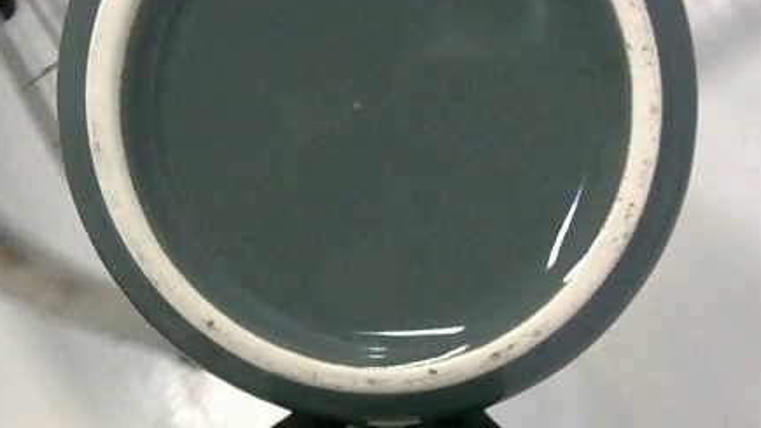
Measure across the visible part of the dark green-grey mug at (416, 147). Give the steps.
Actual size ≈ 8.0 cm
Opposite edges: (63, 147), (691, 147)
Size in the image = 691 - 63 = 628 px
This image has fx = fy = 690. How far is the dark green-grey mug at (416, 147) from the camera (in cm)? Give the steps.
Distance from the camera = focal length * actual size / size in the image = 690 * 8.0 / 628 = 8.8 cm
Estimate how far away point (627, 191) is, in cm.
8.8
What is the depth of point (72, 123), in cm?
8.5
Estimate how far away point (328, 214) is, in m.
0.09
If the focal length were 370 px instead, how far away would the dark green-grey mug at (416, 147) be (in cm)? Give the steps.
Distance from the camera = focal length * actual size / size in the image = 370 * 8.0 / 628 = 4.7 cm
